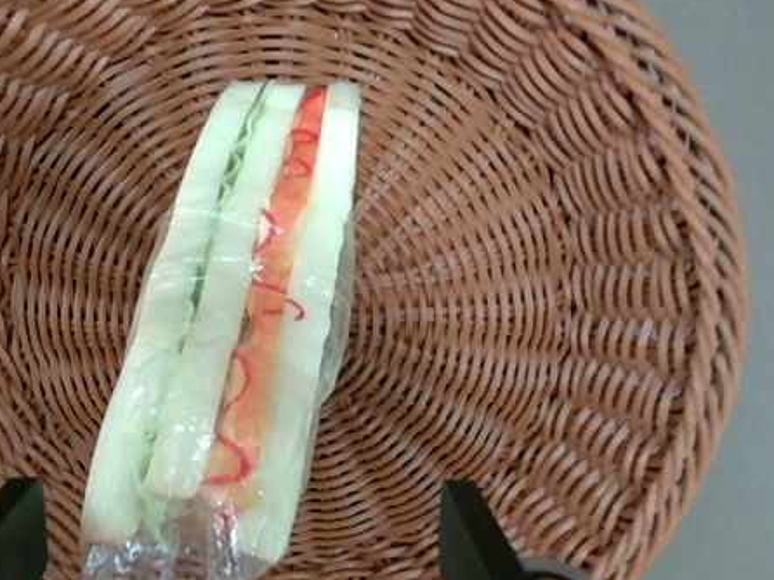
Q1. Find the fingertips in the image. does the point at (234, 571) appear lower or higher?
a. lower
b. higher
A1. a

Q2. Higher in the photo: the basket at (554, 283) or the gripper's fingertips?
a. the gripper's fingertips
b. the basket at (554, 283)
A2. b

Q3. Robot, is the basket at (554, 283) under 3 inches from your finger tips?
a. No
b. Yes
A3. a

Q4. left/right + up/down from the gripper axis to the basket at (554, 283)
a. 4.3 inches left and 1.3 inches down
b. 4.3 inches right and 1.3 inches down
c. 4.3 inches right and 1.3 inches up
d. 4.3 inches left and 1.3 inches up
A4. c

